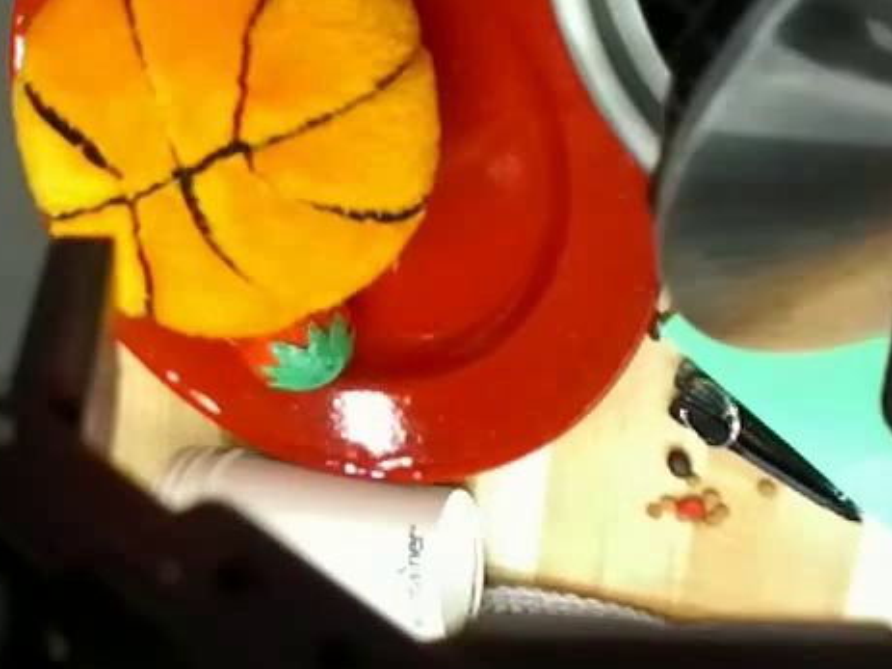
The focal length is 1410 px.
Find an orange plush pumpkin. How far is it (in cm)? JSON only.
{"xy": [226, 81], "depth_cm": 41.3}
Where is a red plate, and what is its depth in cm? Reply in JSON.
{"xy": [501, 322], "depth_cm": 49.7}
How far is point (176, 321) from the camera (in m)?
0.457
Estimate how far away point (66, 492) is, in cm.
10.5
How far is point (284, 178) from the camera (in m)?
0.415
